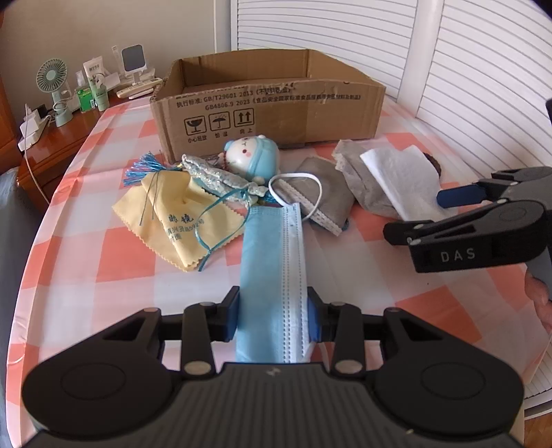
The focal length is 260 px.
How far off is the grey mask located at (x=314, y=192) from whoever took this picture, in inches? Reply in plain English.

Seen from the camera, the grey mask located at (x=314, y=192) lies at a depth of 8.2 in.

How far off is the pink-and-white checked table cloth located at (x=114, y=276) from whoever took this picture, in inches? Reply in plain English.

Seen from the camera, the pink-and-white checked table cloth located at (x=114, y=276) lies at a depth of 6.8 in.

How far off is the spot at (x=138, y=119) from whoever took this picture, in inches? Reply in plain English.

Seen from the camera, the spot at (x=138, y=119) lies at a depth of 13.6 in.

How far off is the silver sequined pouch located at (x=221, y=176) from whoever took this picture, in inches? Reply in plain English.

Seen from the camera, the silver sequined pouch located at (x=221, y=176) lies at a depth of 7.6 in.

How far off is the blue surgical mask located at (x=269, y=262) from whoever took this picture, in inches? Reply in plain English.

Seen from the camera, the blue surgical mask located at (x=269, y=262) lies at a depth of 6.1 in.

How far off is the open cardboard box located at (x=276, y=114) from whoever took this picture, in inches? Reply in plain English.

Seen from the camera, the open cardboard box located at (x=276, y=114) lies at a depth of 9.6 in.

